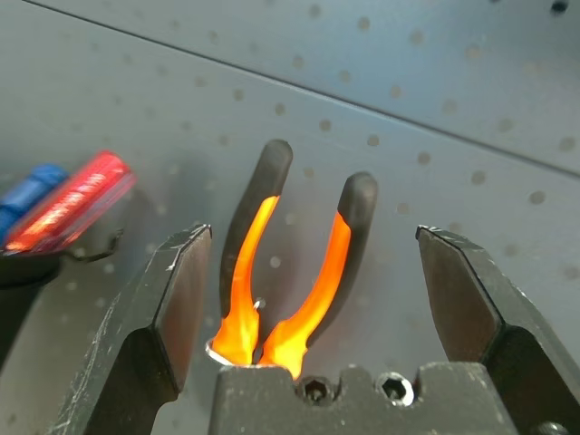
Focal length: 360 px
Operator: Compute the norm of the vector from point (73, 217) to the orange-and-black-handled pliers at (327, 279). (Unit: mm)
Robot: about 123 millimetres
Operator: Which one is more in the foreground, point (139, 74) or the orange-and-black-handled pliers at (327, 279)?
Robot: the orange-and-black-handled pliers at (327, 279)
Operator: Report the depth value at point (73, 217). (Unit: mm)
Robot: about 170 millimetres
